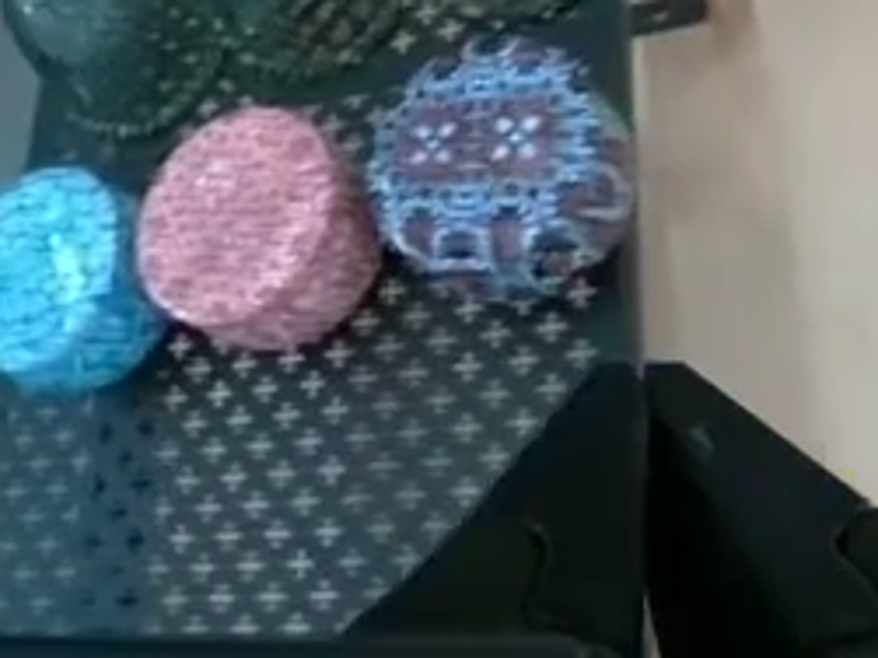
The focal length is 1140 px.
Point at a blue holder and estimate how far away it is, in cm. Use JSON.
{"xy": [54, 278], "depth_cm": 30.9}
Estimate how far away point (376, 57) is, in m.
0.344
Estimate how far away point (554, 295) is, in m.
0.291
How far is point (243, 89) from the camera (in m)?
0.359
